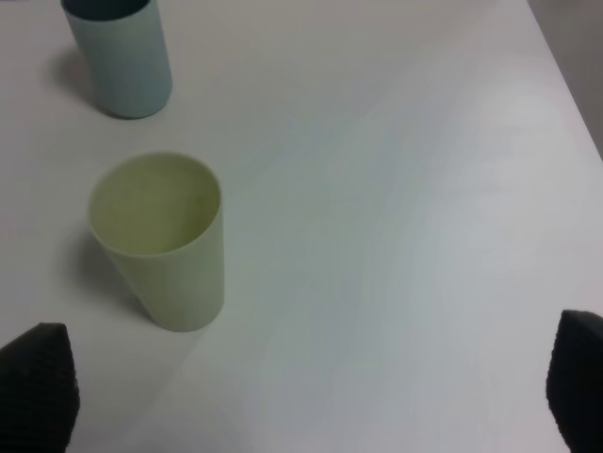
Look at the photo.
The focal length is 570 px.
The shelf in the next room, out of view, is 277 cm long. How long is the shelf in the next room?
277 cm
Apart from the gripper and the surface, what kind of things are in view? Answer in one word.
Cups
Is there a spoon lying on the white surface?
No, there is no spoon on the white surface.
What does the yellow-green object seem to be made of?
Smooth, matte plastic
From this vantage point, how far off is the surface at (222, 122)? Answer in a sentence.
The surface at (222, 122) sits about 0.519 m away.
